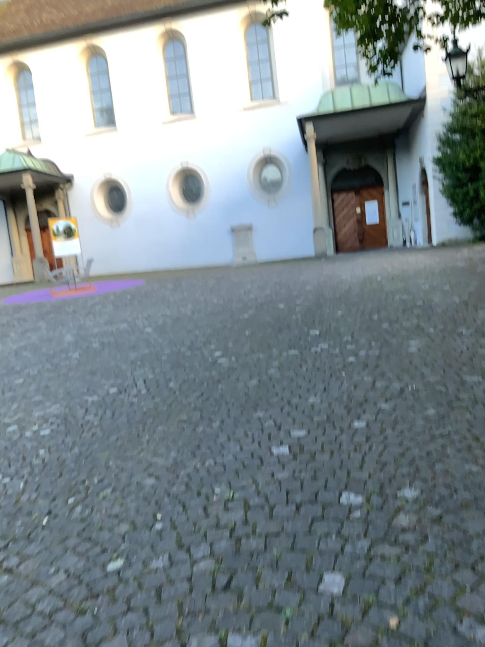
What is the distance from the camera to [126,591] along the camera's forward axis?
6.69ft

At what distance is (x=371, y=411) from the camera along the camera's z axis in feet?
11.6

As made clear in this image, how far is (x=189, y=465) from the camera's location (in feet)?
10.2

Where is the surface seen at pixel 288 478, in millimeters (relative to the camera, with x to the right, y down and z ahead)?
(240, 831, 2789)

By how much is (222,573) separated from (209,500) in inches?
23.7

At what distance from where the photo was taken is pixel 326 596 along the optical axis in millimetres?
1867

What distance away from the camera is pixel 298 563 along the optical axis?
2.07 metres

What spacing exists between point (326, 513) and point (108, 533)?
3.26ft

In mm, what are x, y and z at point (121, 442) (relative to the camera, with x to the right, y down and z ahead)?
(-800, 838, 3605)

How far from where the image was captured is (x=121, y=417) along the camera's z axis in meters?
4.14

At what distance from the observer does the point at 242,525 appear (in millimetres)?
2389

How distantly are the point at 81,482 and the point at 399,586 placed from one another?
1.88 metres

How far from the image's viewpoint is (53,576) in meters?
2.20

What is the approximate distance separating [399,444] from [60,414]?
107 inches

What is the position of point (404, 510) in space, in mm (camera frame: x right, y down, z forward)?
(698, 832, 2320)

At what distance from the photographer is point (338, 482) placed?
2.65 metres

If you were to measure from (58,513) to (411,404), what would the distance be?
2241 mm
